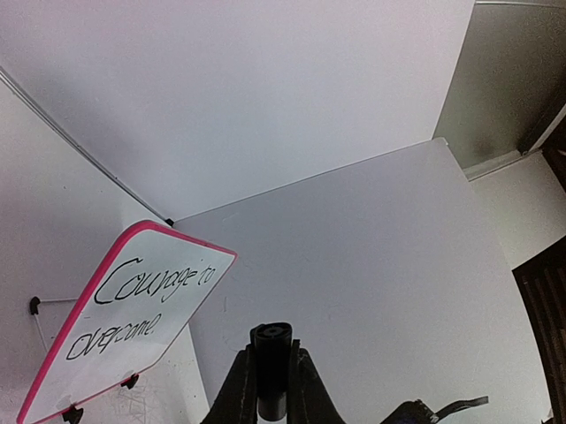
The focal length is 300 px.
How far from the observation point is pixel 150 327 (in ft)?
1.169

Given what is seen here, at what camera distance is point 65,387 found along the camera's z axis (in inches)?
8.53

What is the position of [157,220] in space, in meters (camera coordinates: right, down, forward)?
(-0.344, 0.041, 0.835)

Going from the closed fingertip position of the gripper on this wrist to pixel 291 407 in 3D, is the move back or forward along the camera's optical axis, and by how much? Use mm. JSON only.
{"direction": "back", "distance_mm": 32}

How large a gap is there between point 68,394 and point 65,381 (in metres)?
0.039

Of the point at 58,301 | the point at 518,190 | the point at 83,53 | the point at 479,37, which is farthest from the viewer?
the point at 518,190

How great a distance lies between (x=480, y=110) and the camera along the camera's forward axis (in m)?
1.007

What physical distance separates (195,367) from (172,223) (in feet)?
1.522

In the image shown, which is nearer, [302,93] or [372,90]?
[302,93]

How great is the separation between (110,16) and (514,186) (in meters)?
1.921

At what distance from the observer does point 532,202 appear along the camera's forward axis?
4.257ft

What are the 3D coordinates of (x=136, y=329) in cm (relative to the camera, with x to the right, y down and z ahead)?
(-16.5, 14.6, 31.3)

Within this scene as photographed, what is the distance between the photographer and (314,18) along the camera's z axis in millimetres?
458

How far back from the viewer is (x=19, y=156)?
338 millimetres

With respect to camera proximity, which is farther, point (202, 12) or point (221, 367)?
point (221, 367)

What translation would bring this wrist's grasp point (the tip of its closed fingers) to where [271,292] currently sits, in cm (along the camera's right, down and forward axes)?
(-1.0, 19.1, 73.1)

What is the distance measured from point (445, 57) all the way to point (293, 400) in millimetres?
807

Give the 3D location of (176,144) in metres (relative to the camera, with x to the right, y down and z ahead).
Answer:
(-0.225, -0.141, 0.651)

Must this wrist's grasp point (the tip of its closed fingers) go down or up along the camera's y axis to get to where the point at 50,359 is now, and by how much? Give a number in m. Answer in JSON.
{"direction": "down", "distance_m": 0.075}

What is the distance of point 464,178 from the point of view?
86.5 centimetres

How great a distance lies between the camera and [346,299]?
0.784 meters

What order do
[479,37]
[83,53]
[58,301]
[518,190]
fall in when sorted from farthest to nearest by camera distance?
[518,190] → [479,37] → [83,53] → [58,301]

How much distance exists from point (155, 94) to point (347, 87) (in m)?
0.416

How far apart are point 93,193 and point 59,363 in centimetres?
42.0

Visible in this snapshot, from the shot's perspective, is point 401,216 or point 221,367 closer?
point 221,367

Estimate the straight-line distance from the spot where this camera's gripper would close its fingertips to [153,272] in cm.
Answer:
21.4

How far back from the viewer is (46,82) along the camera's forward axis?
0.385 metres
